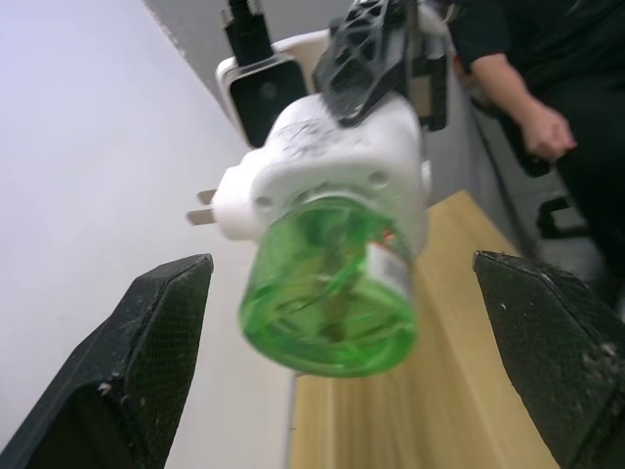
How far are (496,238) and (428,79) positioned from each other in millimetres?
313

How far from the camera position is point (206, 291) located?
0.315ft

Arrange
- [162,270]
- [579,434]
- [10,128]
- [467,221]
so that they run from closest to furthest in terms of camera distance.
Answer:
1. [579,434]
2. [162,270]
3. [10,128]
4. [467,221]

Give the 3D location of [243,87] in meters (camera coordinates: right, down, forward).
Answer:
(-0.035, -0.072, 0.191)

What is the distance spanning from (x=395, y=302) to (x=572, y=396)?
36 mm

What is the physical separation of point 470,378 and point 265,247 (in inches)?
11.31

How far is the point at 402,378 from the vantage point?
364mm

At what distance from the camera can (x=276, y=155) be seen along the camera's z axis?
106 mm

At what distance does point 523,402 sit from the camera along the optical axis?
80 millimetres

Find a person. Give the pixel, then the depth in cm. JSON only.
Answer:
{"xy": [527, 78], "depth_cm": 87.8}

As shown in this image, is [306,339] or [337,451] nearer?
[306,339]

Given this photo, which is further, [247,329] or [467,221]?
[467,221]

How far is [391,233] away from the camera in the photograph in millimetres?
99

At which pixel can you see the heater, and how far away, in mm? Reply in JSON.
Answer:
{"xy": [326, 165], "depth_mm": 101}

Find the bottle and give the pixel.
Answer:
[332, 303]

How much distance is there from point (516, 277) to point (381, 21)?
0.10 metres

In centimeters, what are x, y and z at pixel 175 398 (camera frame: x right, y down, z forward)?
(-2.7, 3.2, 7.4)

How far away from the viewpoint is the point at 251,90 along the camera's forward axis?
192 millimetres

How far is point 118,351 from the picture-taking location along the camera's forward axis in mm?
62

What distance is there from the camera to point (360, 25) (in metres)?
0.14
